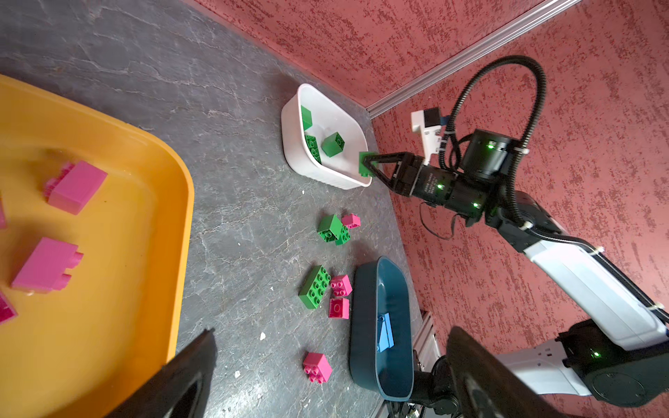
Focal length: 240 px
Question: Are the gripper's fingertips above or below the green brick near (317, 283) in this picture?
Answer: below

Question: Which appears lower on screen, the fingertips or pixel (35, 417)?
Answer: pixel (35, 417)

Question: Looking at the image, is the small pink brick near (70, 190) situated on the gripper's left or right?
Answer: left

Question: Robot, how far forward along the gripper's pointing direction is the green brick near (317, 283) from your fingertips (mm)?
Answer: 242 mm

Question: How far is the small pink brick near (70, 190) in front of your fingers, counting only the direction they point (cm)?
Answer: 11.2 cm

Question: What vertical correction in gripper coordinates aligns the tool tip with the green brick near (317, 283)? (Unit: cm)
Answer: down: 20.0 cm

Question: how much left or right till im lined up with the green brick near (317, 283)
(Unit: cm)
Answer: left: 2.1 cm

